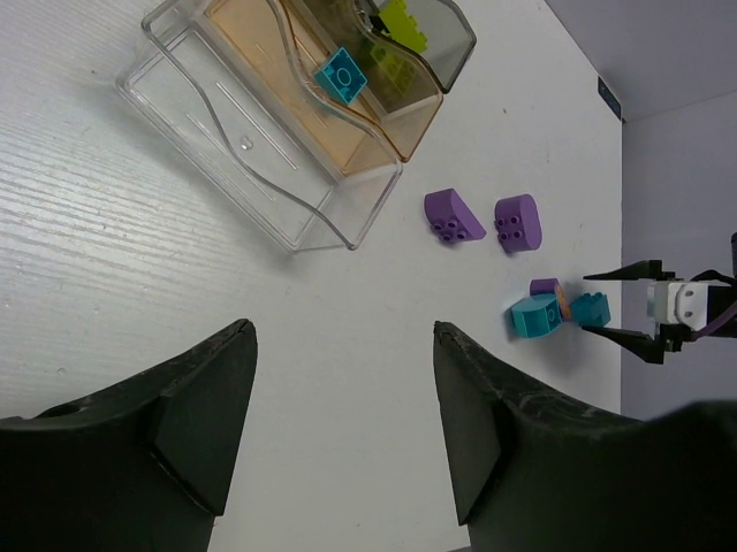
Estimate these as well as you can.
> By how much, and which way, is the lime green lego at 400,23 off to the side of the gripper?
36 millimeters to the right
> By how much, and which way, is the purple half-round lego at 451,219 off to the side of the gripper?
88 millimeters to the right
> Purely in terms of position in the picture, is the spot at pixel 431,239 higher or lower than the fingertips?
higher
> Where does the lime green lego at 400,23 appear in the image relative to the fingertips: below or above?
above
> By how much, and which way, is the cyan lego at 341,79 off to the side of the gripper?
11 millimeters to the left
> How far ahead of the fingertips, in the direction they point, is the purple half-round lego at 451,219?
~224 millimeters
